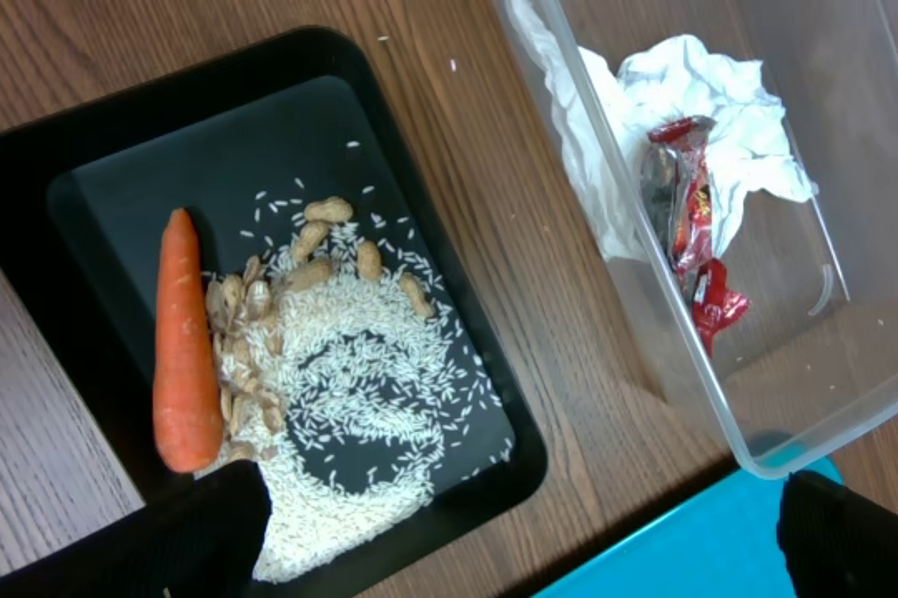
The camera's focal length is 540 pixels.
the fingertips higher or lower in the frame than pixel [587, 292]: lower
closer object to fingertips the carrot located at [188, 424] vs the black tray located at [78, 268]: the carrot
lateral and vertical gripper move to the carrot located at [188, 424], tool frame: left by 6.6 inches, down by 4.0 inches
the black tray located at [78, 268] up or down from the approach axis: down
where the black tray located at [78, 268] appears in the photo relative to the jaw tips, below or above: above
